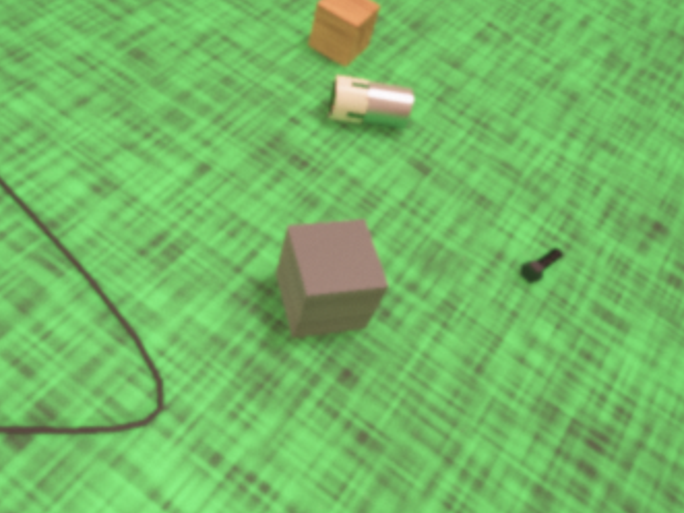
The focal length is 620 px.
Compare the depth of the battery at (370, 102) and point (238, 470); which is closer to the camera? point (238, 470)
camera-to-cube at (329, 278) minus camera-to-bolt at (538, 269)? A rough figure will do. about -8 centimetres
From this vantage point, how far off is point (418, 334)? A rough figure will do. about 34 centimetres
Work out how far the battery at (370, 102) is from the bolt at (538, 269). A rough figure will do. about 15 centimetres
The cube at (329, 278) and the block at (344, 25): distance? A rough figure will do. about 22 centimetres
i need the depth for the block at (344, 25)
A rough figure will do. about 44 centimetres
